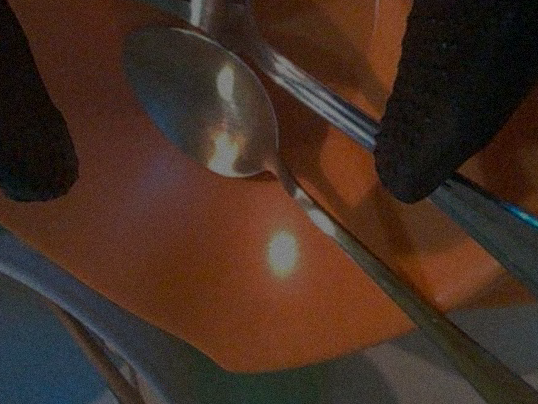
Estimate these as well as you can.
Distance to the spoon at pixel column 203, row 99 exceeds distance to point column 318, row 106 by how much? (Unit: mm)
Approx. 23 millimeters.
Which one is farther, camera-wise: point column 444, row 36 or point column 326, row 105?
Point column 326, row 105.
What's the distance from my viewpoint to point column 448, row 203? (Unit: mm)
Approx. 96 millimeters.
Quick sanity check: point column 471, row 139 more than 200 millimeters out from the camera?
No.
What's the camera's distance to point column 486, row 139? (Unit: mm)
Approx. 75 millimeters.
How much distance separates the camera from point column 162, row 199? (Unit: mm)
Approx. 167 millimeters.
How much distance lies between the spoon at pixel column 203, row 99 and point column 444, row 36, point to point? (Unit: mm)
Approx. 92 millimeters.
